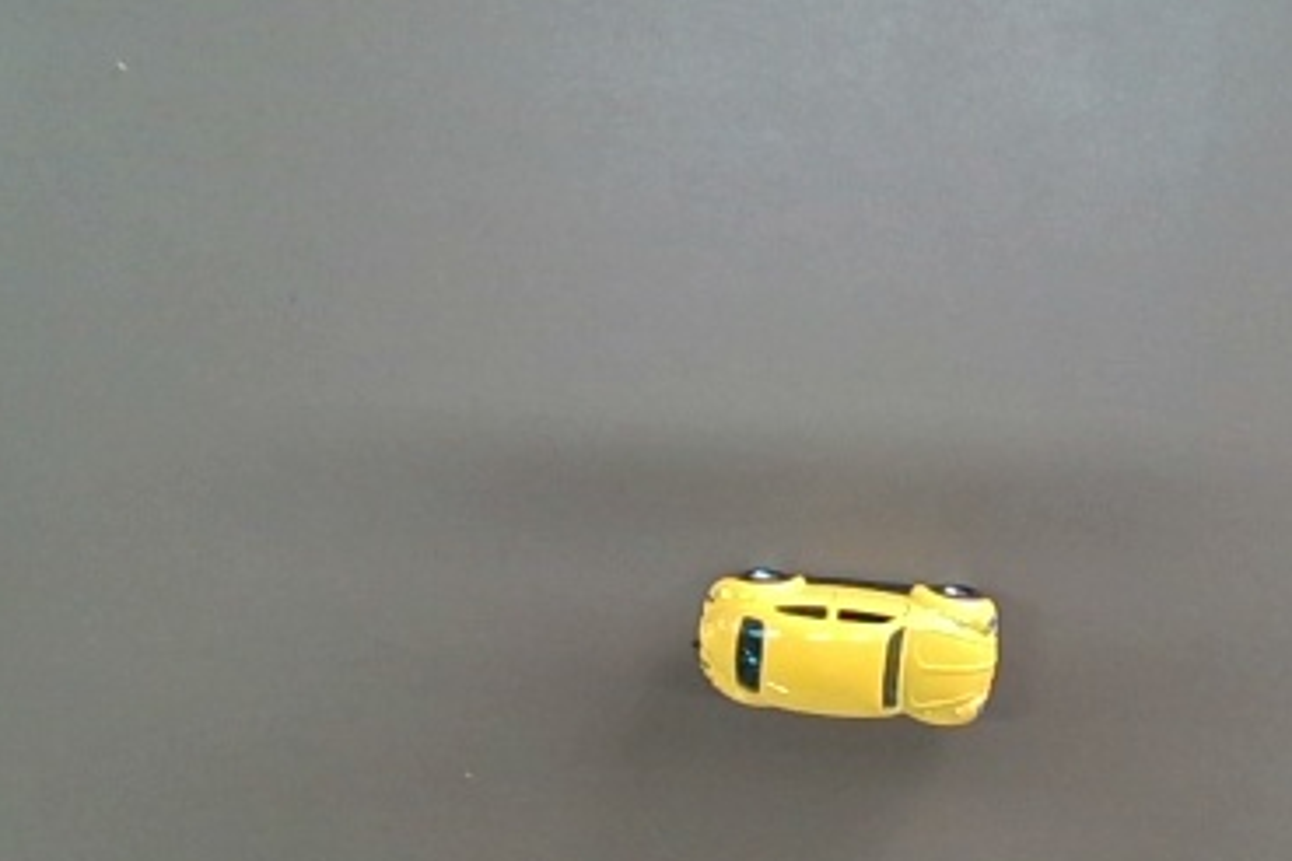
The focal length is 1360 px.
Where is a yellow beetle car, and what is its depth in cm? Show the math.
Pixel: (796, 645)
Endpoints: (698, 633), (994, 659)
Apparent size = sqrt((994 - 698)^2 + (659 - 633)^2) = 297 px
Actual size ≈ 10.5 cm
Depth = focal length * actual size / apparent size = 1360 * 10.5 / 297 = 48.1 cm
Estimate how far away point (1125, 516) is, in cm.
48.8
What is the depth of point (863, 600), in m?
0.475
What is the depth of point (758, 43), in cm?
46.8
